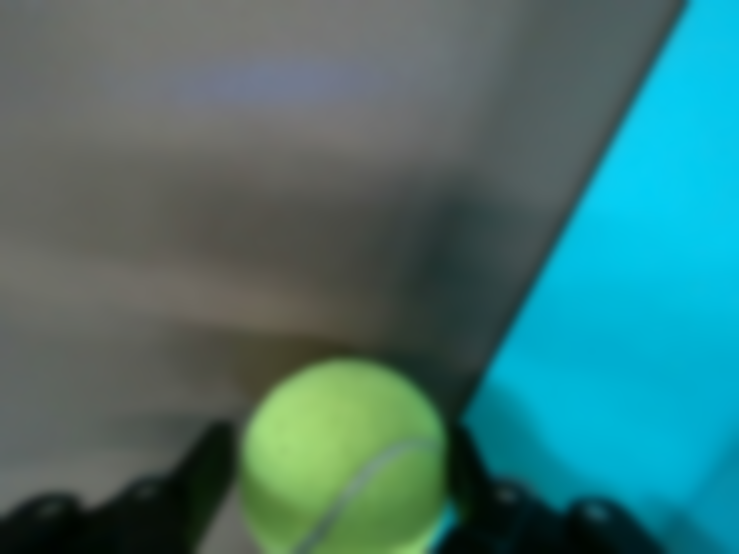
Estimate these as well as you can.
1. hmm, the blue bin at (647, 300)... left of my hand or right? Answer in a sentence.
The side of the gripper that the blue bin at (647, 300) is on is the right.
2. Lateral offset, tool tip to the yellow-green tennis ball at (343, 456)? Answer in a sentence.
The lateral offset of the yellow-green tennis ball at (343, 456) from the gripper fingertips is 3 millimetres to the right.
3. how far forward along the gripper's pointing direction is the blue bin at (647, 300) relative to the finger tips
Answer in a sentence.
The forward distance from the fingertips along the gripper's axis to the blue bin at (647, 300) is 42 millimetres.
